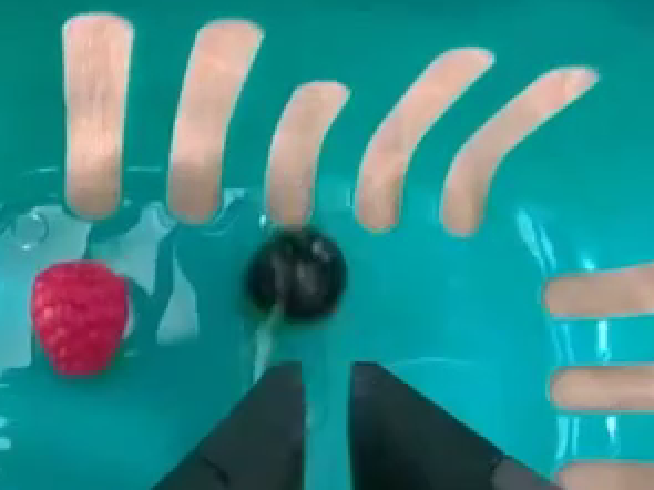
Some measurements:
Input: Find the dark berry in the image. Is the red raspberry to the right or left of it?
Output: left
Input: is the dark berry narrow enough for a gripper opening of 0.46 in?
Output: no
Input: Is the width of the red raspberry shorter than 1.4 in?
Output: yes
